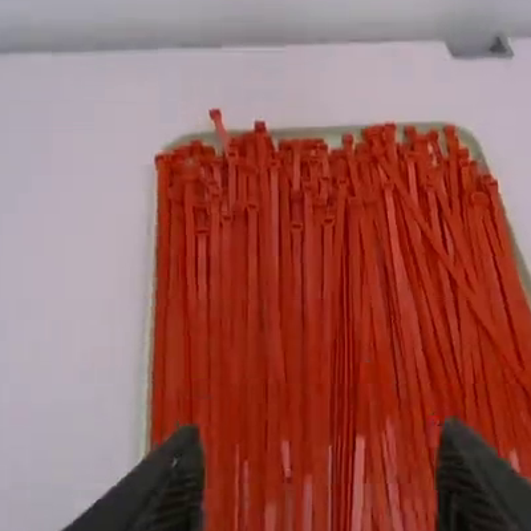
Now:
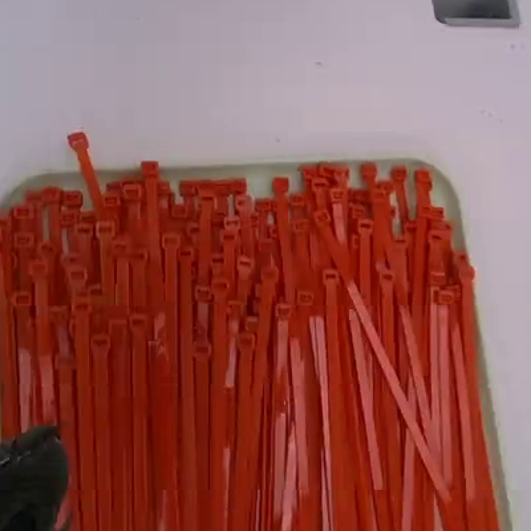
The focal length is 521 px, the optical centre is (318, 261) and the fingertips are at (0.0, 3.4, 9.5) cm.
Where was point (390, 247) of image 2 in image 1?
[430, 170]
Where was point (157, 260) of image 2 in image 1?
[265, 174]
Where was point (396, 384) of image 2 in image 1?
[443, 253]
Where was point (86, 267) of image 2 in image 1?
[218, 179]
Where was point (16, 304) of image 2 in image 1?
[172, 197]
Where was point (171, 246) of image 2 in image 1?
[274, 167]
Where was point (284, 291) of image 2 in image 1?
[354, 192]
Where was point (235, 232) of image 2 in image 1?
[318, 161]
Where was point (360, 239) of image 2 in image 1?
[407, 164]
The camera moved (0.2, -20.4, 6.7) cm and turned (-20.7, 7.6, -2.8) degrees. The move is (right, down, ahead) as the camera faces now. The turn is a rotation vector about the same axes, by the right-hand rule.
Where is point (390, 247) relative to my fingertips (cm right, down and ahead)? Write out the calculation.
Match in image 1: (430, 170)
Lens distortion: small
With the camera's turn undone = (430, 170) rotated by (20.7, -7.6, 2.8) degrees = (379, -38)
Parallax in y = -38 - 247 = -285 px
Pixels from centre = -38 - 261 = -299 px
Depth = (focal length · move down - pixels from centre · move ahead) / parallax = (521 · (-20.4) - (-299) · 6.7) / (-285) = (-10628.4 - (-2003.3)) / (-285) = -8625.1 / (-285) = 30.3 cm
Right of the camera = (x - centre x) · depth / focal length = (390 - 318) · 30.3 / 521 = 4.2 cm
Down from the camera = (y - centre y) · depth / focal length = (247 - 261) · 30.3 / 521 = -0.8 cm
Offset = (right, down, depth) - fingertips = (4.2, -0.8, 30.3) - (0.0, 3.4, 9.5) = (4.2, -4.2, 20.8) cm
Is that point where the fingertips would close? no
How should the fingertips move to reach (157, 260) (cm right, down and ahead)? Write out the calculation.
Match in image 1: (265, 174)
Lens distortion: small
With the camera's turn undone = (265, 174) rotated by (20.7, -7.6, 2.8) degrees = (190, -52)
Parallax in y = -52 - 260 = -312 px
Pixels from centre = -52 - 261 = -313 px
Depth = (focal length · move down - pixels from centre · move ahead) / parallax = (521 · (-20.4) - (-313) · 6.7) / (-312) = (-10628.4 - (-2097.1)) / (-312) = -8531.3 / (-312) = 27.3 cm
Right of the camera = (x - centre x) · depth / focal length = (157 - 318) · 27.3 / 521 = -8.4 cm
Down from the camera = (y - centre y) · depth / focal length = (260 - 261) · 27.3 / 521 = -0.1 cm
Offset = (right, down, depth) - fingertips = (-8.4, -0.1, 27.3) - (0.0, 3.4, 9.5) = (-8.4, -3.5, 17.8) cm
Is that point where the fingertips would close? no
